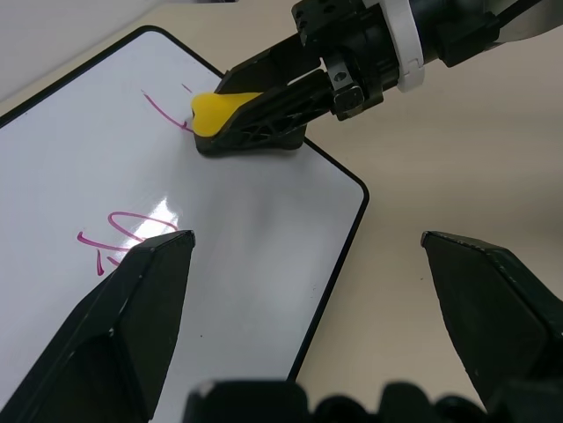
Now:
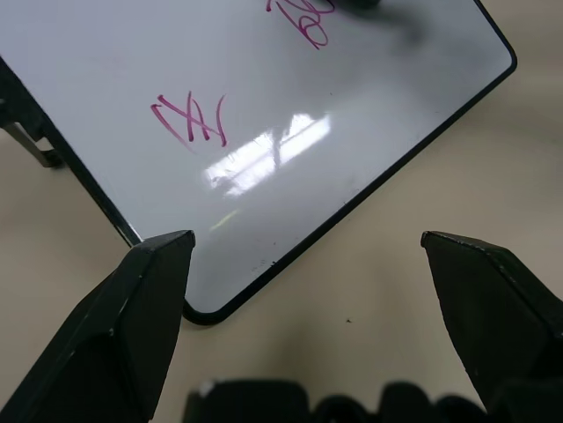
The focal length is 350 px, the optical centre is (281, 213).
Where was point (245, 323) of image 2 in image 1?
out of view
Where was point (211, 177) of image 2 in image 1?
out of view
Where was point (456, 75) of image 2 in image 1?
[320, 237]
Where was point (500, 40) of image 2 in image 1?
[348, 179]
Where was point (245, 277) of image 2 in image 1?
out of view
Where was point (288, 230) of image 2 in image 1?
out of view
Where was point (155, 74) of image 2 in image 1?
out of view
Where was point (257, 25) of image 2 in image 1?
hidden
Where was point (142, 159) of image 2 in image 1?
out of view
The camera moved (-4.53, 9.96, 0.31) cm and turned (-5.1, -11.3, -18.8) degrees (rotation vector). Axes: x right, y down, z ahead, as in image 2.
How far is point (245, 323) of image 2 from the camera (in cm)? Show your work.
Same point in image 1: out of view, so can't triangulate
Estimated depth ≈ 14.9 cm
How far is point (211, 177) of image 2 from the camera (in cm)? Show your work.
Same point in image 1: out of view, so can't triangulate
Estimated depth ≈ 15.8 cm
